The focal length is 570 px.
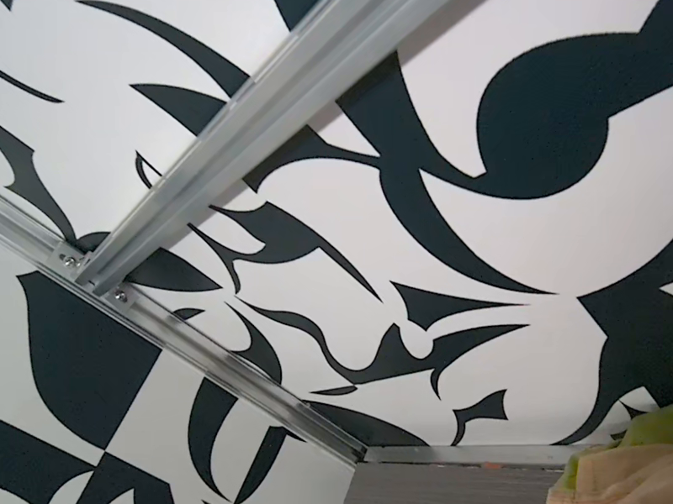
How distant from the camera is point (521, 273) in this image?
0.392 meters

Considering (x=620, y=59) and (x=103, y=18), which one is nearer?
(x=620, y=59)

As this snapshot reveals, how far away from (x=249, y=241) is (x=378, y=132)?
0.196 meters

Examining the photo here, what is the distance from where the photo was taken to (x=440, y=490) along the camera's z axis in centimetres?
60.9

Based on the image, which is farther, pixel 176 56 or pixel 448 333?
pixel 448 333

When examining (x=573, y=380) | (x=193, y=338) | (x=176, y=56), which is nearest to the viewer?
(x=176, y=56)

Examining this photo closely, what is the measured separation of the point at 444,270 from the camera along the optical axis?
0.428 meters

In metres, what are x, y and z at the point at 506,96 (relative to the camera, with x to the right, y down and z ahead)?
(0.089, -0.074, 0.297)

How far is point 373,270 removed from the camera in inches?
18.44

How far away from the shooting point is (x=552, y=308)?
1.330 feet

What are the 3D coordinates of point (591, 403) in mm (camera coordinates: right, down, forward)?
(230, 128, 470)

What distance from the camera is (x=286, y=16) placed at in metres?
0.323

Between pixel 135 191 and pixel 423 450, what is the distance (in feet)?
1.441

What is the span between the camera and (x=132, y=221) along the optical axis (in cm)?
49.2

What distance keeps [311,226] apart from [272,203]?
0.033 meters

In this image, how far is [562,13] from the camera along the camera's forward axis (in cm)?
25.5

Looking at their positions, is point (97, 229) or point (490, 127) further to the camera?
point (97, 229)

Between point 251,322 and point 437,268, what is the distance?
28.0 centimetres

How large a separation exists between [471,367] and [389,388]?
133 millimetres

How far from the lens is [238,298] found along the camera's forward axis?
0.608 metres

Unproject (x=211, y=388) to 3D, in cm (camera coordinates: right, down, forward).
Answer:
(-15.7, 16.9, 74.2)

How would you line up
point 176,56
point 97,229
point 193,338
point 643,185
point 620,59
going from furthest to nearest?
point 193,338 → point 97,229 → point 176,56 → point 643,185 → point 620,59

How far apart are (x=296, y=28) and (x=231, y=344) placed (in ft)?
1.584
